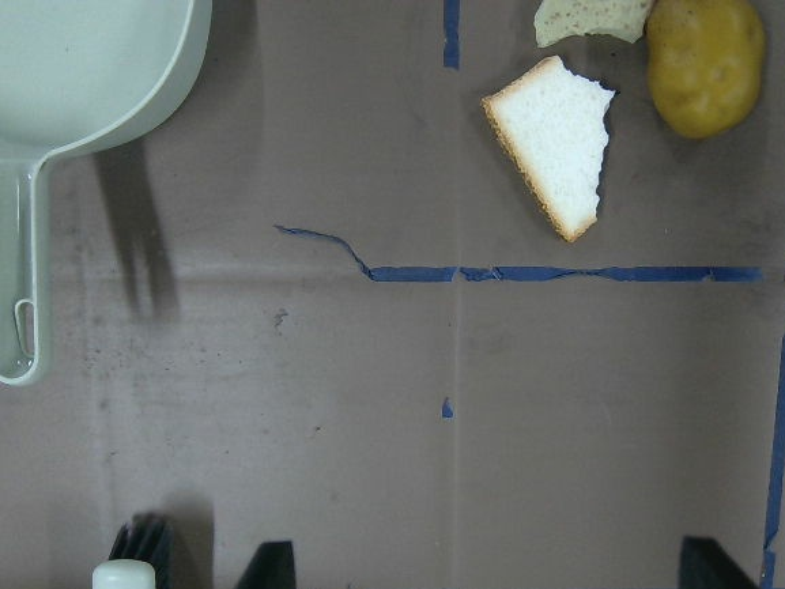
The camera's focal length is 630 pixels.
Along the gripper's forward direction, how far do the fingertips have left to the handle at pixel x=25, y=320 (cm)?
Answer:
21.6 centimeters
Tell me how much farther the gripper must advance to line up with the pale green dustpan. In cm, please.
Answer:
27.2 centimeters
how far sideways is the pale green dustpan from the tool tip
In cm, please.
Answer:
Left 23.5 centimeters
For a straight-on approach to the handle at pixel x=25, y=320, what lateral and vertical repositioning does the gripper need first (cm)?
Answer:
Left 25.6 centimeters, up 3.8 centimeters
